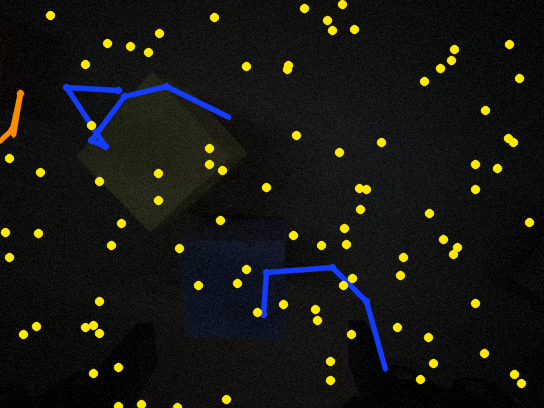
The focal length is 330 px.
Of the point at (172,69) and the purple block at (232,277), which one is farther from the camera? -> point at (172,69)
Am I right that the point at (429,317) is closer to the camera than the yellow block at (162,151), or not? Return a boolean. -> false
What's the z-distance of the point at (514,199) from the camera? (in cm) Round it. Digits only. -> 22
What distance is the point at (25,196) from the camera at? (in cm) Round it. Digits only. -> 25
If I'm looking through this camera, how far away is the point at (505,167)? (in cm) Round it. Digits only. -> 22
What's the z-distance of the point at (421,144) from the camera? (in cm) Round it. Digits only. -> 22
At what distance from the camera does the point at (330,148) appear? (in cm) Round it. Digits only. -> 23
